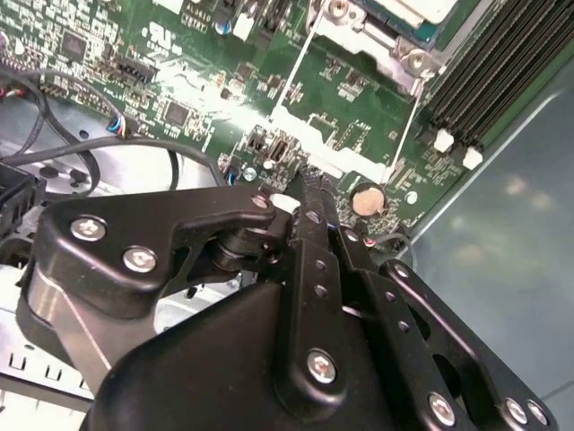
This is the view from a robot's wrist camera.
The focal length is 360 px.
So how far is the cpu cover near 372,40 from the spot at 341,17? Approx. 18mm
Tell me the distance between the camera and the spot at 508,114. Approx. 191mm
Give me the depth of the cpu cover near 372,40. Approx. 167mm
